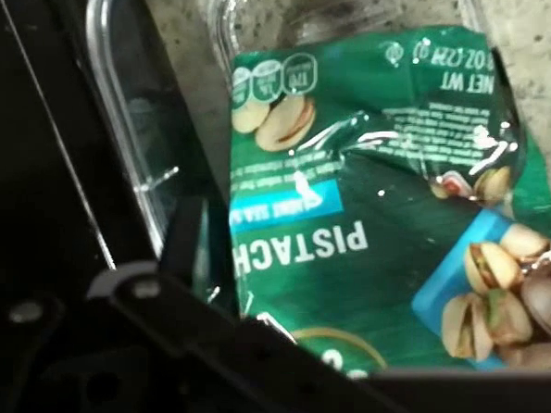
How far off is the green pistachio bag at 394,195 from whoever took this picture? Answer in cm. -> 19.4 cm
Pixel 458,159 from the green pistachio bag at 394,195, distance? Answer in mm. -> 22 mm
